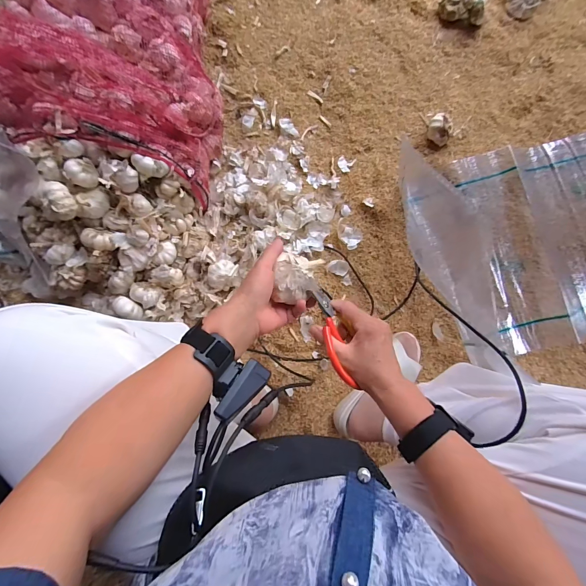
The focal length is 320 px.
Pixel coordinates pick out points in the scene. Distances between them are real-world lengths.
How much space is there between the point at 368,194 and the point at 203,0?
0.551 metres

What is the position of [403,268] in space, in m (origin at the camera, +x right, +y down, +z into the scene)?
(0.251, -0.057, 0.706)

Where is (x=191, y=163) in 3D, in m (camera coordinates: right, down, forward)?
(-0.199, -0.257, 0.623)

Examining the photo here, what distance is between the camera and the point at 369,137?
737 mm

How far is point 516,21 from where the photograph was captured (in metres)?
0.718

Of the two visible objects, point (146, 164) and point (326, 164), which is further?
point (326, 164)

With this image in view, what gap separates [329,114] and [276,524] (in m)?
0.794

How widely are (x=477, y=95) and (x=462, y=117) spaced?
7.4 cm

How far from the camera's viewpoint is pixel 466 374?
535 millimetres

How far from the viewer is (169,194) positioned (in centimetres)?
62.9

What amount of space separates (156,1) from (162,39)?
0.070m

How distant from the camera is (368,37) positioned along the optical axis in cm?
73.6

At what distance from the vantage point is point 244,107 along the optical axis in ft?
2.394

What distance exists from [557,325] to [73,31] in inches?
44.44

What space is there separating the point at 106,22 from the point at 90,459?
72.0cm

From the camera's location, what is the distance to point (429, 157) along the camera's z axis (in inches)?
28.08

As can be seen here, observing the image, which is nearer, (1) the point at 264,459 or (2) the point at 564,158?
(1) the point at 264,459

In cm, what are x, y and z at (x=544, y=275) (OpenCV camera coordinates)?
(56.1, -4.1, 68.8)

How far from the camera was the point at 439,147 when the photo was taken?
0.710 meters

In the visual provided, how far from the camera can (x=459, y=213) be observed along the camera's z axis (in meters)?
0.684

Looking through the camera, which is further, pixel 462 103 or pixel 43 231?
pixel 462 103

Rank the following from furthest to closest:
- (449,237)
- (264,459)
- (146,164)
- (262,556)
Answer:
1. (449,237)
2. (146,164)
3. (264,459)
4. (262,556)

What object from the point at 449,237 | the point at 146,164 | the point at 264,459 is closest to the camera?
the point at 264,459
